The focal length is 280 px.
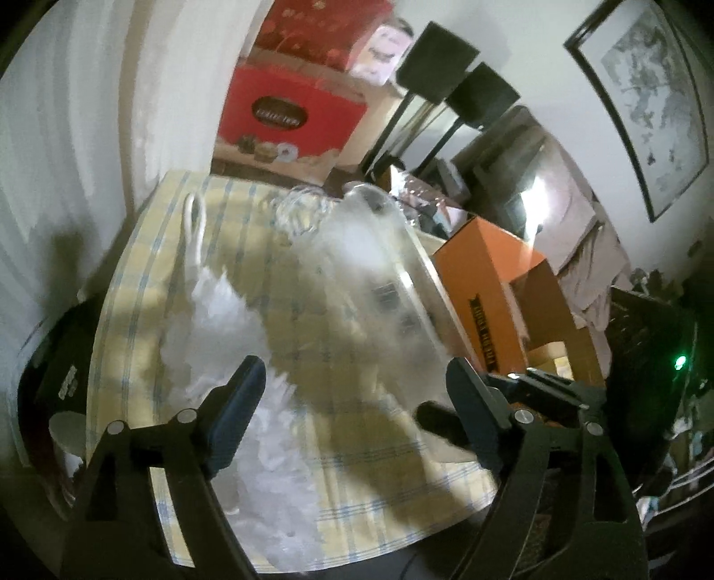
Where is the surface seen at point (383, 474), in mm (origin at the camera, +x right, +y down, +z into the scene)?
(26, 167, 206)

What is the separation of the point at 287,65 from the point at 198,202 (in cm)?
40.4

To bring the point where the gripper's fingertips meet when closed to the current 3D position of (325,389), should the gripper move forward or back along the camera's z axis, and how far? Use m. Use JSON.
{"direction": "forward", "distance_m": 0.097}

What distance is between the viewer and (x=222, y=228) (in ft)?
0.845

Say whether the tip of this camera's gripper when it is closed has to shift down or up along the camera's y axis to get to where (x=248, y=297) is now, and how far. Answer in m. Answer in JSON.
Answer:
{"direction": "up", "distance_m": 0.026}

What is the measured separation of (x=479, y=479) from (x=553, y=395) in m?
0.178

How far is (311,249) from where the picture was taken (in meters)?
0.297

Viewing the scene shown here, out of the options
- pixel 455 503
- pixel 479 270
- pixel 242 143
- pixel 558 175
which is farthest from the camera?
pixel 558 175

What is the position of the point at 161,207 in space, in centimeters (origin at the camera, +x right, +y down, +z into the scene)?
(-20.6, -8.6, 23.3)

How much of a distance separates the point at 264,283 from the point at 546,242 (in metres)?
1.145

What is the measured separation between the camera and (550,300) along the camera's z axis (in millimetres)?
425

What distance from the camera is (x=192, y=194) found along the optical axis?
0.258 meters

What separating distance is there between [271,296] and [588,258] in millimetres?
1607

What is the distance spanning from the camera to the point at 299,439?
0.194m

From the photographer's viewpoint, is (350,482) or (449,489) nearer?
(350,482)

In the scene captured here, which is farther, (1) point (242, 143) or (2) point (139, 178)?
(1) point (242, 143)

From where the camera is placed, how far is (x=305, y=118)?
48.0cm

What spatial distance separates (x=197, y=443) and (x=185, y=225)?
0.243 meters

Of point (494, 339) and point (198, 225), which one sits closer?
point (198, 225)

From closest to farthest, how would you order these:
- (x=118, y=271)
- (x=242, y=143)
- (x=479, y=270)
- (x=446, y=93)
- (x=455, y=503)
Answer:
(x=118, y=271) < (x=455, y=503) < (x=479, y=270) < (x=242, y=143) < (x=446, y=93)

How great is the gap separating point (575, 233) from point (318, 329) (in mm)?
1329

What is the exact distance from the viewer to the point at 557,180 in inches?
32.12

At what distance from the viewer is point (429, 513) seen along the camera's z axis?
19.7cm

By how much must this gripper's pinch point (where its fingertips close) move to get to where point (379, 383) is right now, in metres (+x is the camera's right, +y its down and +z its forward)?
(0.024, 0.056, 0.124)

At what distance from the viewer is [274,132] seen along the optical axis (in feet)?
1.634

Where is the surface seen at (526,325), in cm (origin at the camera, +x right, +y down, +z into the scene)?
(33.5, 7.2, 46.1)

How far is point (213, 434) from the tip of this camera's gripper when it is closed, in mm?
78
